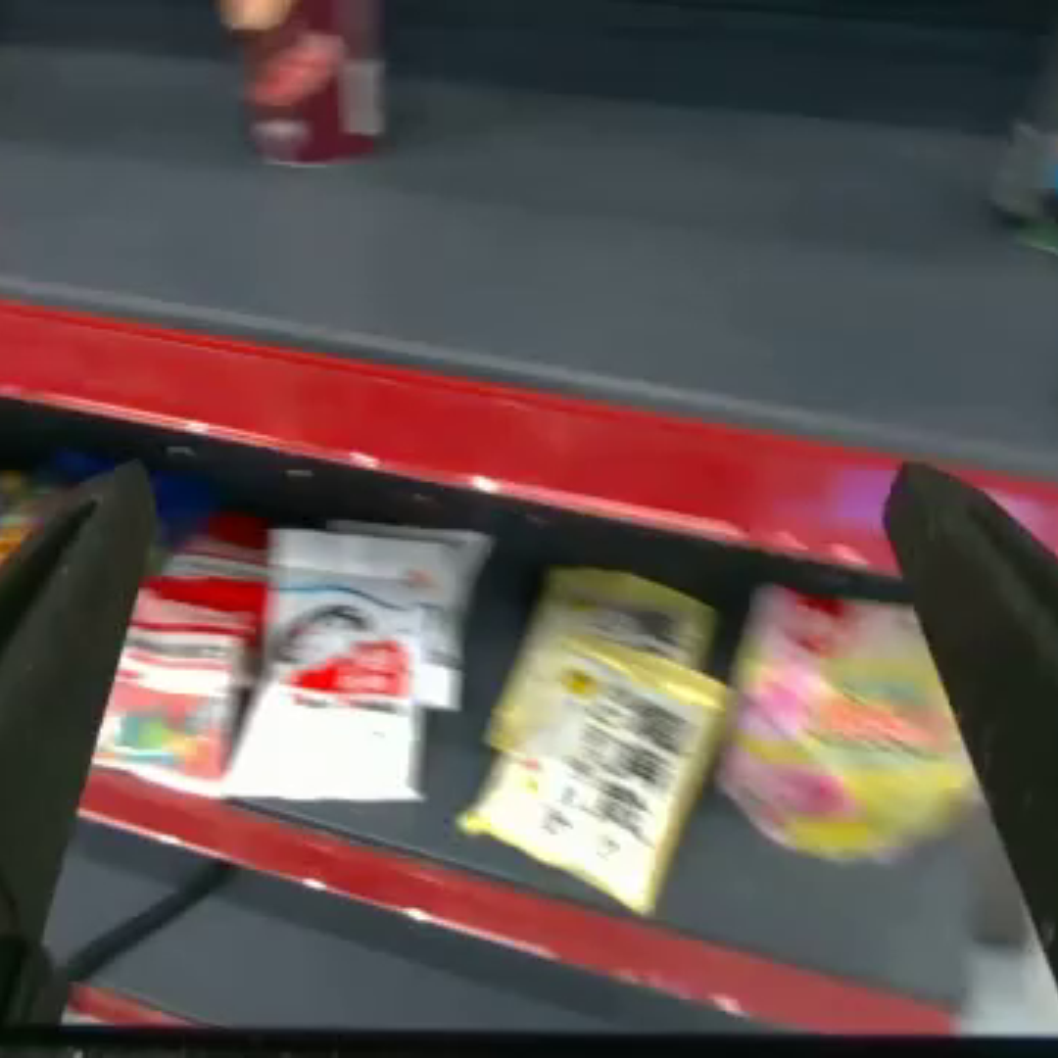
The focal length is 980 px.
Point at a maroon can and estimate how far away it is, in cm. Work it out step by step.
Location: (312, 72)
Edges: (245, 82), (383, 82)
Apparent size = 383 − 245 = 138 px
Physical size ≈ 7.0 cm
Depth = focal length × physical size / apparent size = 980 × 7.0 / 138 = 49.7 cm
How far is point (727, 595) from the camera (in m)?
0.832
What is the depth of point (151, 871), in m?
1.100
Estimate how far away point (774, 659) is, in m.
0.597
